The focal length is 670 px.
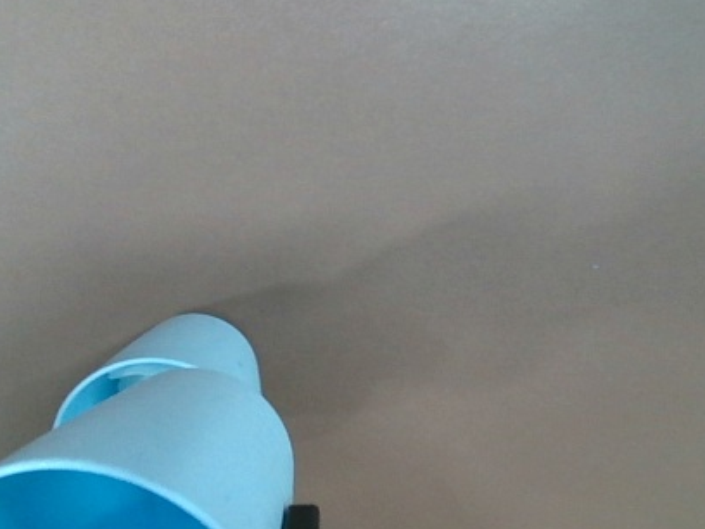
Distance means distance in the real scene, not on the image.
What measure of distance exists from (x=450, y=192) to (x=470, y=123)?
1.19 inches

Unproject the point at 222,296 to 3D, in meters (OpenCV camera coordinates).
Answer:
(-0.059, 0.015, 0.299)

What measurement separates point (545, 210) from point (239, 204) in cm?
13.4

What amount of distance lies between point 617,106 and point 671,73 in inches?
0.99

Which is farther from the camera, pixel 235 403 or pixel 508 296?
pixel 508 296

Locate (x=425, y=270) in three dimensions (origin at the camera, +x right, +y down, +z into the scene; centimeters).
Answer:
(3.3, 0.3, 30.1)

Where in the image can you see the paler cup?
[163,363]

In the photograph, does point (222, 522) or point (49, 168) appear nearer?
point (222, 522)

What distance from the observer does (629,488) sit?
1.092 feet

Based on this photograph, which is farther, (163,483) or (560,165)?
(560,165)

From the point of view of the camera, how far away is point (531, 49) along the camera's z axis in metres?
0.28

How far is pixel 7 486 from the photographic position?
5.91 inches

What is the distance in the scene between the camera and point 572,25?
0.922 feet

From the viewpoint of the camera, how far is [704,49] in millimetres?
286

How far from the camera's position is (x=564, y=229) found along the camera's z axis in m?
0.30

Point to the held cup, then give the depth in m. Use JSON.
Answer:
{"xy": [107, 522], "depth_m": 0.178}

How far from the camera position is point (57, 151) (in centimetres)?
28.0

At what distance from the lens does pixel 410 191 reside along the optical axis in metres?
0.29

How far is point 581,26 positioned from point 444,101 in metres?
0.06
